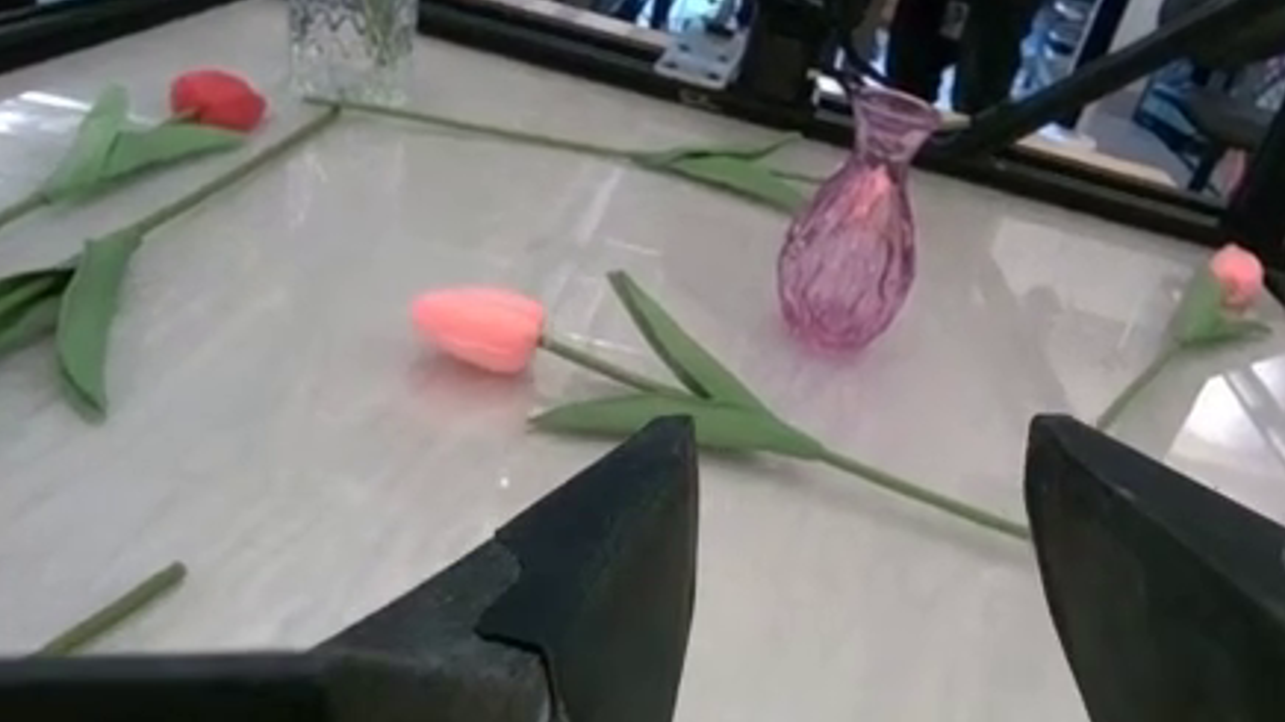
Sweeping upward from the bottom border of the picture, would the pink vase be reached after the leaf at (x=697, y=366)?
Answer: yes
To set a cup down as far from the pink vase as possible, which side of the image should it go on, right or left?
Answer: left
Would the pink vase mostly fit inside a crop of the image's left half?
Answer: no
